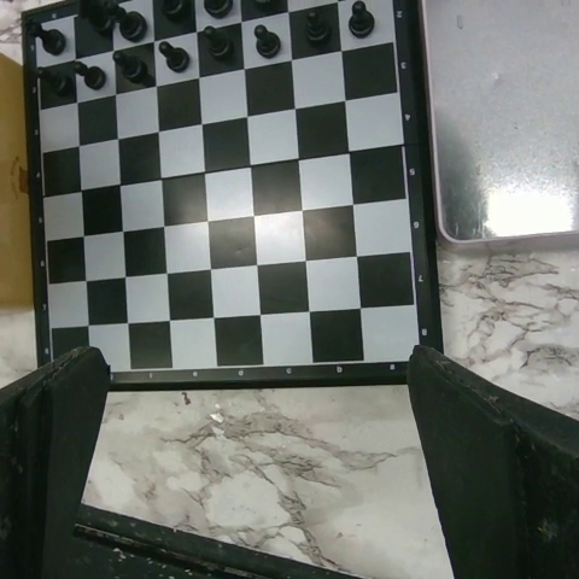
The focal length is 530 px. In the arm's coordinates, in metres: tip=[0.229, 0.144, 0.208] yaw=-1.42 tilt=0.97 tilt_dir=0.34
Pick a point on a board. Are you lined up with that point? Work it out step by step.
Board: pixel (233, 232)
Going straight down, the gripper lands at: (344, 343)
Error right in the picture ~ -0.069 m
Error up in the picture ~ 0.071 m
Picture right, in the arm's axes = (cos(yaw), sin(yaw)) = (cos(-1.42), sin(-1.42)) = (0.150, -0.989)
Picture up, in the arm's axes = (-sin(yaw), cos(yaw)) = (0.989, 0.150)
Move = error right * picture right + error up * picture up = -0.069 * (0.150, -0.989) + 0.071 * (0.989, 0.150) = (0.060, 0.079) m
Goal = tip + move = (0.229, 0.144) + (0.060, 0.079) = (0.289, 0.223) m
Length of the move = sqrt(0.060**2 + 0.079**2) = 0.099 m
Lined up (within 0.02 m)? 0.099 >= 0.02, so no
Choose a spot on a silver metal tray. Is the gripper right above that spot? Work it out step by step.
Silver metal tray: pixel (553, 71)
Going straight down, the gripper lands at: (344, 343)
Error right in the picture ~ 0.125 m
Error up in the picture ~ 0.156 m
Picture right, in the arm's axes = (cos(yaw), sin(yaw)) = (cos(-1.42), sin(-1.42)) = (0.150, -0.989)
Picture up, in the arm's axes = (-sin(yaw), cos(yaw)) = (0.989, 0.150)
Move = error right * picture right + error up * picture up = 0.125 * (0.150, -0.989) + 0.156 * (0.989, 0.150) = (0.173, -0.100) m
Goal = tip + move = (0.229, 0.144) + (0.173, -0.100) = (0.402, 0.044) m
Length of the move = sqrt(0.173**2 + (-0.100)**2) = 0.200 m
Lined up (within 0.02 m)? 0.200 >= 0.02, so no
